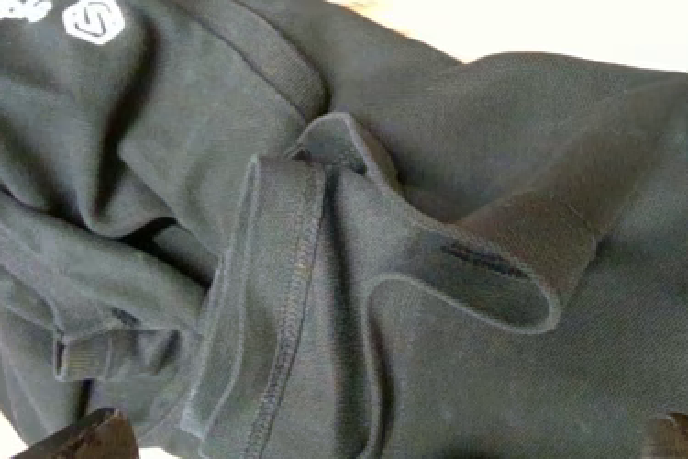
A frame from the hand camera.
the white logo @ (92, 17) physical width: 1.7 centimeters
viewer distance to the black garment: 17.1 centimeters
